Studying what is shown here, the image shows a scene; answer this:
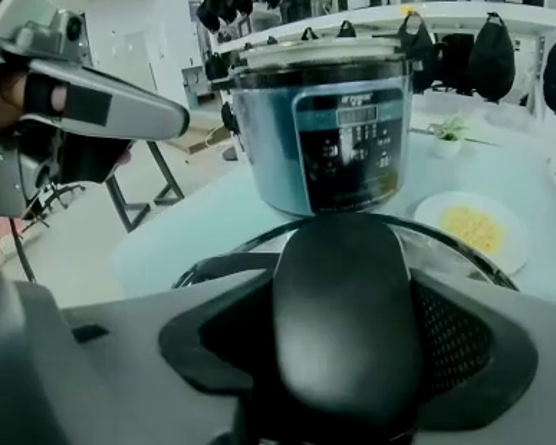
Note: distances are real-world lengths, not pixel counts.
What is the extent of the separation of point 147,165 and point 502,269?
121.14 inches

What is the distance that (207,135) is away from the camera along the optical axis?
2.662 meters

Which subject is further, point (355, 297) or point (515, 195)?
point (515, 195)

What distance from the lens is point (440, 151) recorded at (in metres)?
0.330

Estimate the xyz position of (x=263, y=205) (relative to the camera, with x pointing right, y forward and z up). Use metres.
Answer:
(-0.023, 0.354, 0.026)

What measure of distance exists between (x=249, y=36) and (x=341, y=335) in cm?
139.6

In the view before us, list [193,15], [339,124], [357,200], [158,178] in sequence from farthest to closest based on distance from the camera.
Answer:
1. [193,15]
2. [158,178]
3. [357,200]
4. [339,124]

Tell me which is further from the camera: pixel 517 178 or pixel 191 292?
pixel 517 178

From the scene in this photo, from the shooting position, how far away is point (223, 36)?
120.3cm

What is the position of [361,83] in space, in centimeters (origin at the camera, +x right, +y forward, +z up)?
(6.9, 15.5, 12.2)

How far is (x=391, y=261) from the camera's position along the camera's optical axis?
97 millimetres

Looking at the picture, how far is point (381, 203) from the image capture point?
0.250 metres

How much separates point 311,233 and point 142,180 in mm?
2635

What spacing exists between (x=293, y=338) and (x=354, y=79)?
19.3 cm

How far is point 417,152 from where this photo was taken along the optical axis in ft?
1.226

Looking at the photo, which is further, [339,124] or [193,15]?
[193,15]

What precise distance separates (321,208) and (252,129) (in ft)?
0.395

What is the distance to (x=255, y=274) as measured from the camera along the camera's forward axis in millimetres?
115

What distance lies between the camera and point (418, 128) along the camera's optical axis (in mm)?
615

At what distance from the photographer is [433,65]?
449 mm

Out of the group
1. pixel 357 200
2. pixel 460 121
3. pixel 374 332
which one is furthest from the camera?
pixel 460 121

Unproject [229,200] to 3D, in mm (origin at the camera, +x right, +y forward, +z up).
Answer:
(-85, 388, 37)

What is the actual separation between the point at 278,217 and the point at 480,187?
33.3 cm
